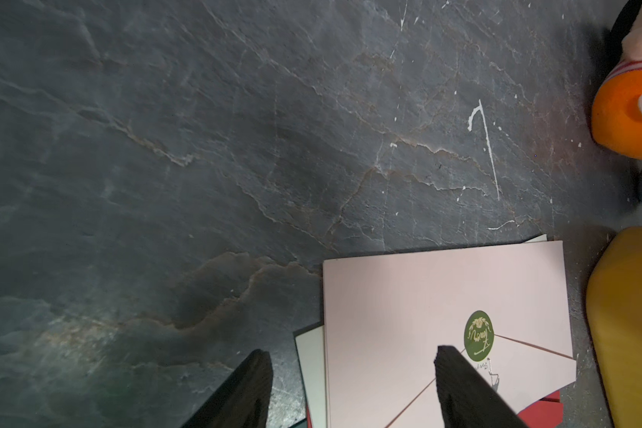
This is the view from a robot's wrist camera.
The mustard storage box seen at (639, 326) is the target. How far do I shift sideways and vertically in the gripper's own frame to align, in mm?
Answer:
239 mm to the right, then 83 mm down
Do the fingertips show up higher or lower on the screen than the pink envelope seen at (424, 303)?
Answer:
lower
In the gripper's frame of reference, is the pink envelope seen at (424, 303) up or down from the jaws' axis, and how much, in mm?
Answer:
26 mm down
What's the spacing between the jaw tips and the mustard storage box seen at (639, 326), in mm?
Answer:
269 mm
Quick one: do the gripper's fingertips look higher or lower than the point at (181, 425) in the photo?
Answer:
higher
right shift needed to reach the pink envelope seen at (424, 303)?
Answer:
yes
